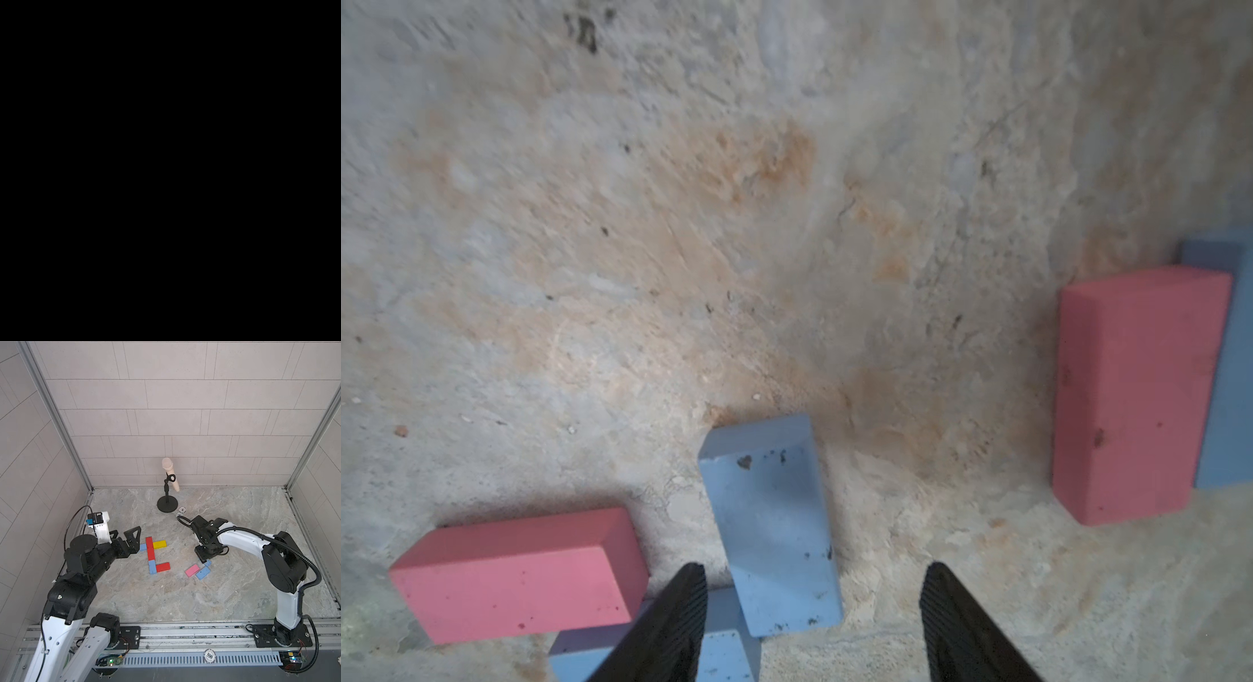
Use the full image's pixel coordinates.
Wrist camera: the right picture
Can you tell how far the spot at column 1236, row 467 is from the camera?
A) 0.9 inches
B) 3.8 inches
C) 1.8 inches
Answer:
B
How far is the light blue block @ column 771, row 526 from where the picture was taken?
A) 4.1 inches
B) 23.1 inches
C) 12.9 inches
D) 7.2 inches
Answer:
A
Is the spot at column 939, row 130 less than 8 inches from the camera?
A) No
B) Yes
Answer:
B
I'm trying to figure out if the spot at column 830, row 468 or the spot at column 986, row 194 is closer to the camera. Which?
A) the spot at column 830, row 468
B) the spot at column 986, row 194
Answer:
B
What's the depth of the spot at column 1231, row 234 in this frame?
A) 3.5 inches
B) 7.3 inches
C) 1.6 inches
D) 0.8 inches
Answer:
A
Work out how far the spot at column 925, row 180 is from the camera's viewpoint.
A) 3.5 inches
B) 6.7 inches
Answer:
A
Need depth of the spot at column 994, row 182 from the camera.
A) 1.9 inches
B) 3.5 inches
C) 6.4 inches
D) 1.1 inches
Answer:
B
